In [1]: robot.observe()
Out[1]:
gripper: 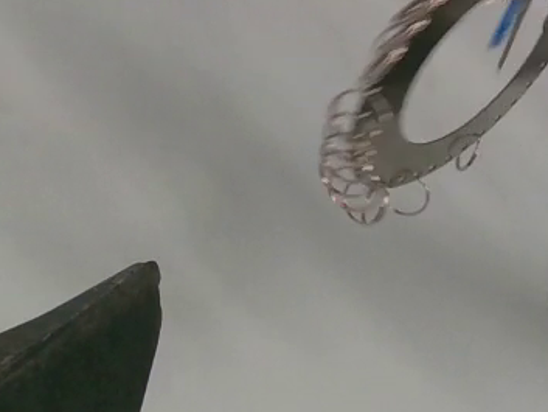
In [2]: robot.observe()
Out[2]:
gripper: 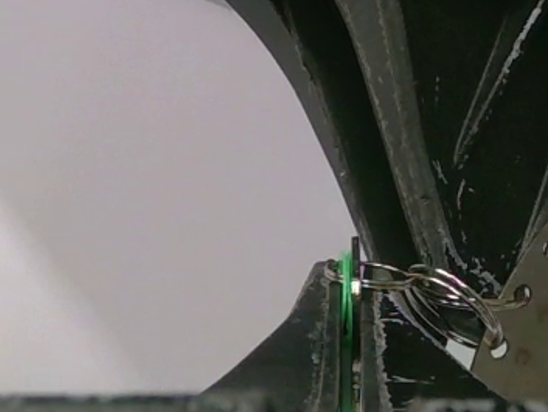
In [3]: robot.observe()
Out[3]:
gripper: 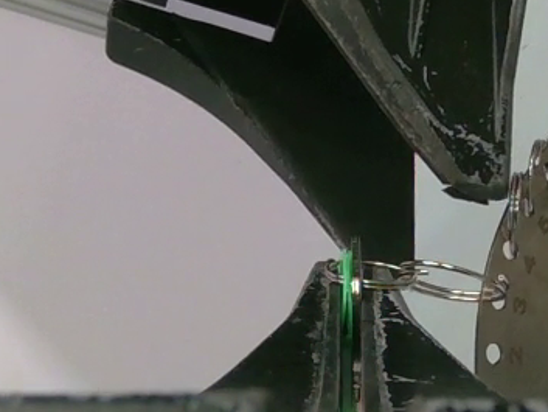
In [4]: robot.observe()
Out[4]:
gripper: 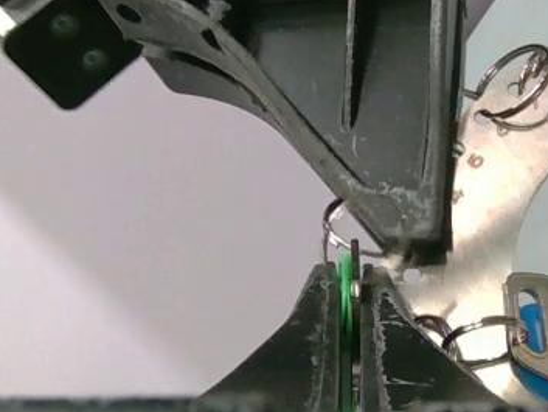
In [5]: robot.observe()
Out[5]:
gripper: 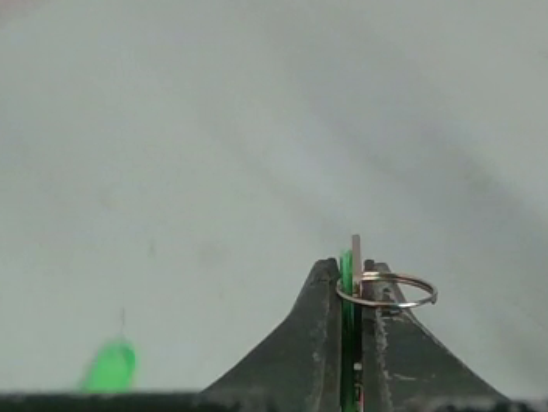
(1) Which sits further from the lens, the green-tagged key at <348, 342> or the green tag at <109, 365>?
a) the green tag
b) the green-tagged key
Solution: a
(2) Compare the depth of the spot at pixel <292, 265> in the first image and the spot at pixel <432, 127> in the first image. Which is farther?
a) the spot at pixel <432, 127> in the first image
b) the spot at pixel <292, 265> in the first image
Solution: a
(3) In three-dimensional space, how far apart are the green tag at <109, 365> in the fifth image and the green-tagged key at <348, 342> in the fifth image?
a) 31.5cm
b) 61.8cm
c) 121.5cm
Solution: a
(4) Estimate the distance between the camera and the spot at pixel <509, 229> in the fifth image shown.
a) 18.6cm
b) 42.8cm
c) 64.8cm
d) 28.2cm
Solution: b
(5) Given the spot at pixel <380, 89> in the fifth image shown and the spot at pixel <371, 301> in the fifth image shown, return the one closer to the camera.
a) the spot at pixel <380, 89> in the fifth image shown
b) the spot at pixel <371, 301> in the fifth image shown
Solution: b
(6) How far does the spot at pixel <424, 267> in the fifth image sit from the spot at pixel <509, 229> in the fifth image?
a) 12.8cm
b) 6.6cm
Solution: b
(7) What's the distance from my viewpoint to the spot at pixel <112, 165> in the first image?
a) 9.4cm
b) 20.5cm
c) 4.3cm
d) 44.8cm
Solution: d
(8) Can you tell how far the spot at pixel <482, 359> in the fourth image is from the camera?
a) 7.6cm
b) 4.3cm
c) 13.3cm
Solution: c
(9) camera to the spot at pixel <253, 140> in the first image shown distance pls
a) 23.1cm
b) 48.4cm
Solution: b
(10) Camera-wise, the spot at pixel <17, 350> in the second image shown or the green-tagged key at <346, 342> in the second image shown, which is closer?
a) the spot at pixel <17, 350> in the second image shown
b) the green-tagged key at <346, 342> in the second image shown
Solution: b
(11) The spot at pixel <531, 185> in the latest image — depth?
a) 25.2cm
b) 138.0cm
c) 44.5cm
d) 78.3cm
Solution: c
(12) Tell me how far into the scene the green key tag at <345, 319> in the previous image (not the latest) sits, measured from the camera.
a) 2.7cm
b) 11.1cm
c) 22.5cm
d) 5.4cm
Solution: b
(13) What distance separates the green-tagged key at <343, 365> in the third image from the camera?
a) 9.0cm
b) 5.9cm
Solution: a
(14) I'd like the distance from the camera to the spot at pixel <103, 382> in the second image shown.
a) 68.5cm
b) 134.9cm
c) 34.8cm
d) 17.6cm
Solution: a
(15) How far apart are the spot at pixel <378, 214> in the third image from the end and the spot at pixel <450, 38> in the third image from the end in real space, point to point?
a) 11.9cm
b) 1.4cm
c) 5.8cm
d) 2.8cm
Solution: c
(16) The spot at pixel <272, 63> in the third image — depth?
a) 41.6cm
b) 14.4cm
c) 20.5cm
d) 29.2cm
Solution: c
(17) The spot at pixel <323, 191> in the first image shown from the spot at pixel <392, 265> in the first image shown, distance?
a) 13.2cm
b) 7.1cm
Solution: b
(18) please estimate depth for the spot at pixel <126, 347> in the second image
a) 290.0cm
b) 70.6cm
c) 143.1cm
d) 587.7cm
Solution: b
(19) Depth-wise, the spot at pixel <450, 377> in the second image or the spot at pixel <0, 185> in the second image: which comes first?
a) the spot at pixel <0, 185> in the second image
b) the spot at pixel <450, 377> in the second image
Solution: b
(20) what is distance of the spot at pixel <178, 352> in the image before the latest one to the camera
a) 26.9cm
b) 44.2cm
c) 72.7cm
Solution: c
